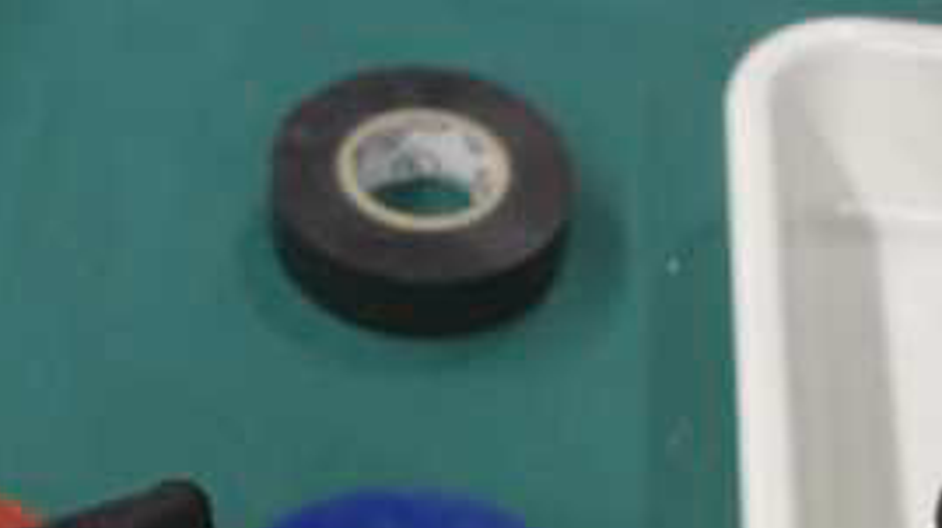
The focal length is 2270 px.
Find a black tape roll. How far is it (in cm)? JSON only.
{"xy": [376, 260], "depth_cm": 46.3}
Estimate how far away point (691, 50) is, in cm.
54.8
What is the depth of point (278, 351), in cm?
46.9
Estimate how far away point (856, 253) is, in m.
0.507
